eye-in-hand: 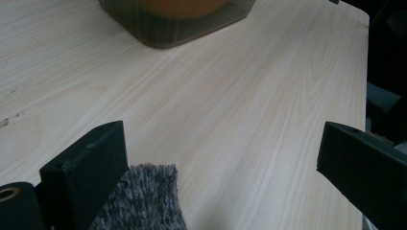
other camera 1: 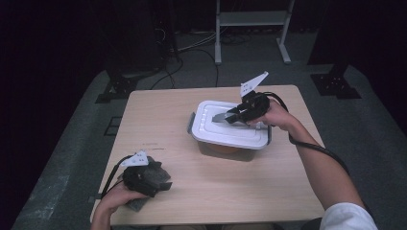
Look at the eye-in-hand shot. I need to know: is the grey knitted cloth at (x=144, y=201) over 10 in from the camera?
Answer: No.
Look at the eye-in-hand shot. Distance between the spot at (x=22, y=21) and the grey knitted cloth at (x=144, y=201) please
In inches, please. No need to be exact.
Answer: About 9 in.
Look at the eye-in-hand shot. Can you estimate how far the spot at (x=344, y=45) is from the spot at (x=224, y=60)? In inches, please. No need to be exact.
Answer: Straight line: 9 in.
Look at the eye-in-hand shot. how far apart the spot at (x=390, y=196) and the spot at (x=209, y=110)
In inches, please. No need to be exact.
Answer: Around 6 in, point to point.
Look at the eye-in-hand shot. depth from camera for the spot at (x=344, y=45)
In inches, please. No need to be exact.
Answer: The spot at (x=344, y=45) sits about 13 in away.
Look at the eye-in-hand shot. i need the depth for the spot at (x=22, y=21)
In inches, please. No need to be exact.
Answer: 8 in.
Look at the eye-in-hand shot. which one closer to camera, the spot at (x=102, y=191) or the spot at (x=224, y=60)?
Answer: That's the spot at (x=102, y=191).
